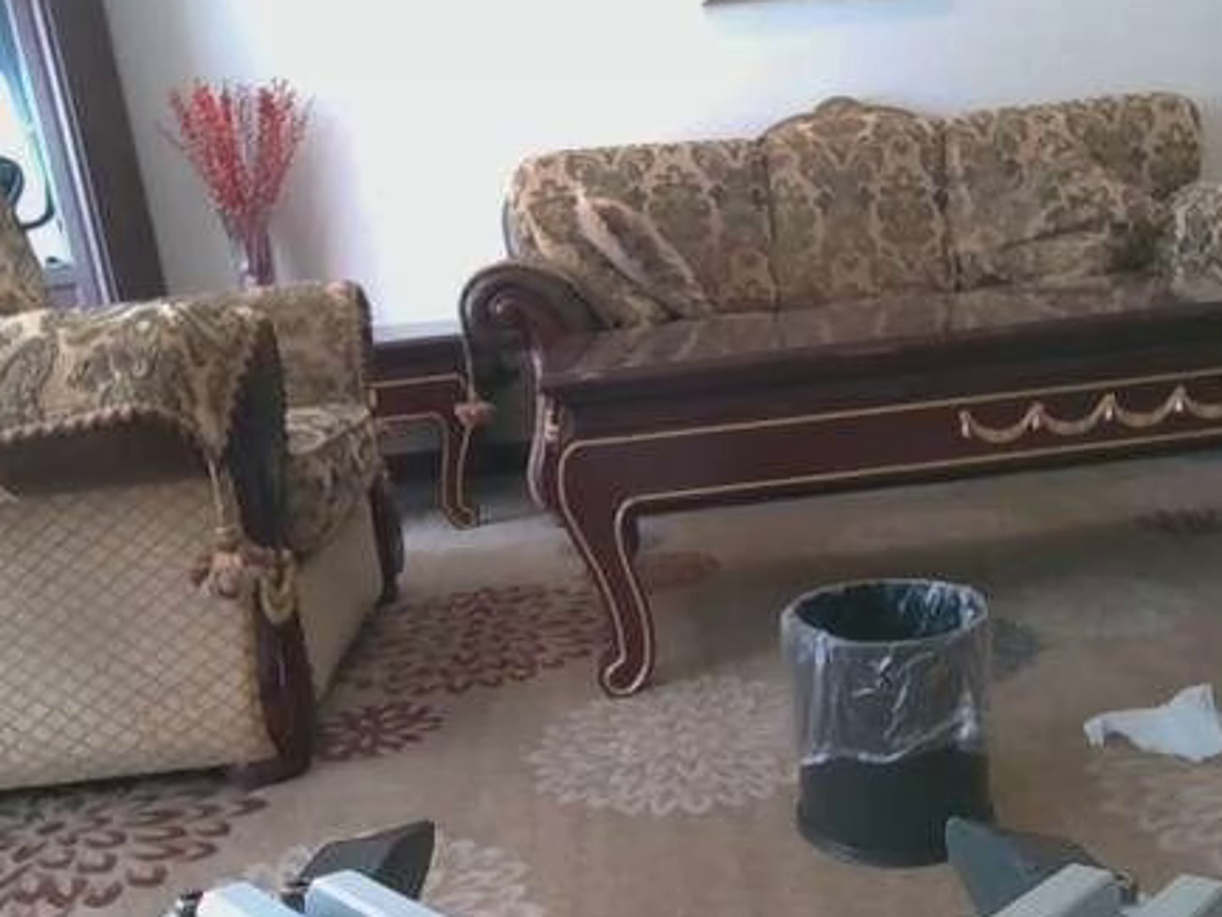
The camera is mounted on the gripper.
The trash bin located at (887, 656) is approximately 19.6 centimetres in width.
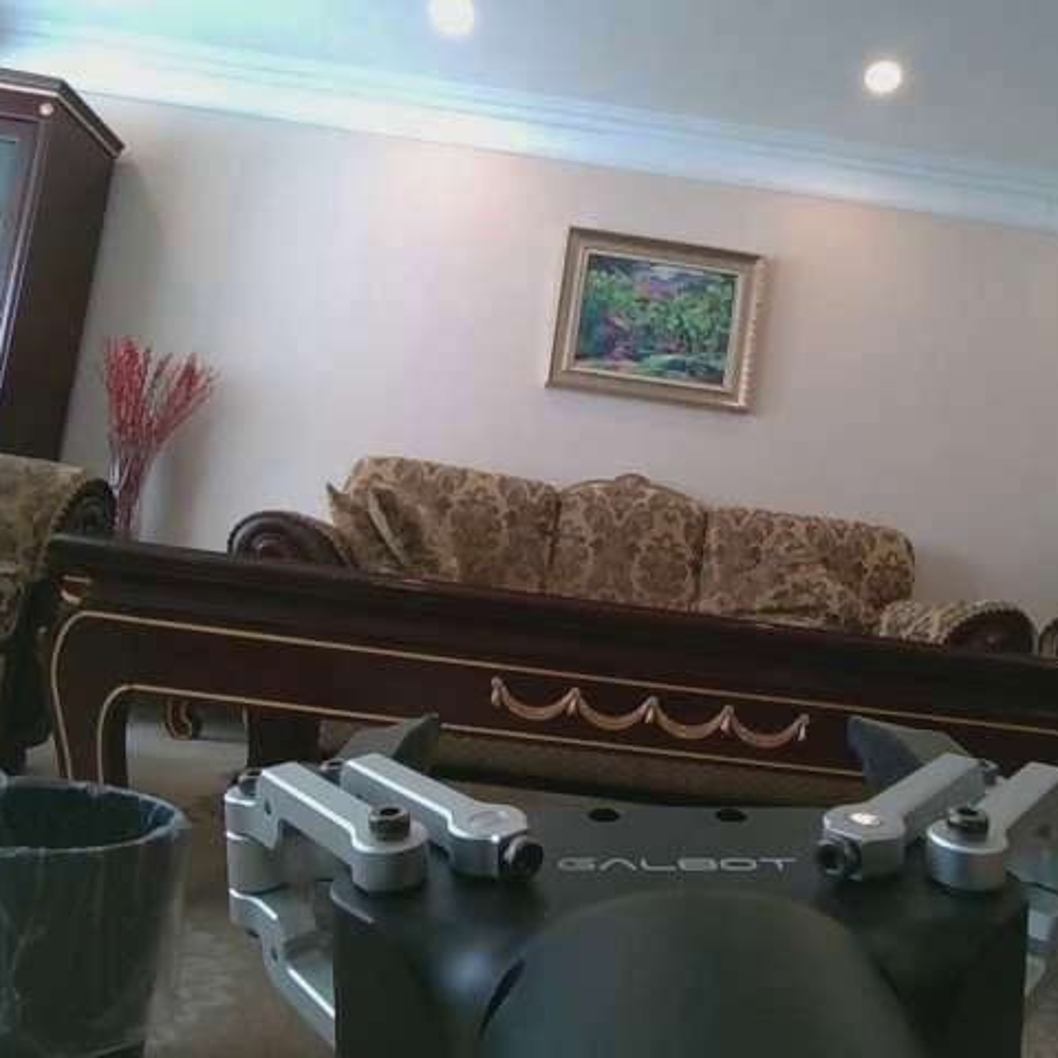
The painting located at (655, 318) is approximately 78.7 centimetres in width.
